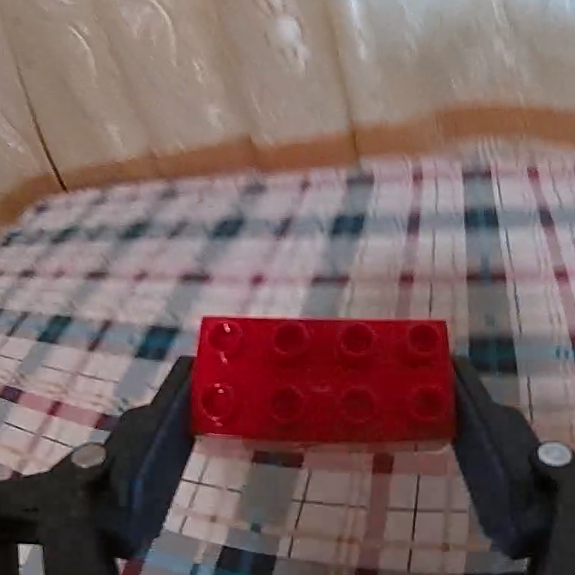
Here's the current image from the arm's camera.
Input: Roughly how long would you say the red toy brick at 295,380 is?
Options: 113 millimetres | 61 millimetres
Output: 61 millimetres
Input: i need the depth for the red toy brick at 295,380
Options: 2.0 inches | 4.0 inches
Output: 4.0 inches
